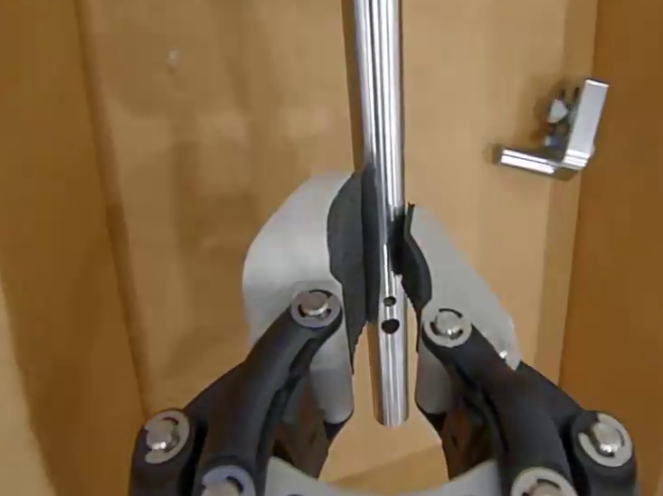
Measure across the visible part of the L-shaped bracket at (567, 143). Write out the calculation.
True size: about 2.7 cm
Opposite edges: (546, 118), (586, 165)
Size in pixels = sqrt((586 - 546)^2 + (165 - 118)^2) = 62 px
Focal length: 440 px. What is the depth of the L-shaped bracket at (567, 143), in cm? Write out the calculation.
Distance from the camera = focal length * true size / size in pixels = 440 * 2.7 / 62 = 19.2 cm
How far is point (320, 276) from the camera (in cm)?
10.0
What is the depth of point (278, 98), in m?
0.145
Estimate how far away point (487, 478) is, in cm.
6.3
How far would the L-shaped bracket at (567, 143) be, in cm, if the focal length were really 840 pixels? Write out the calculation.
Distance from the camera = focal length * true size / size in pixels = 840 * 2.7 / 62 = 36.6 cm
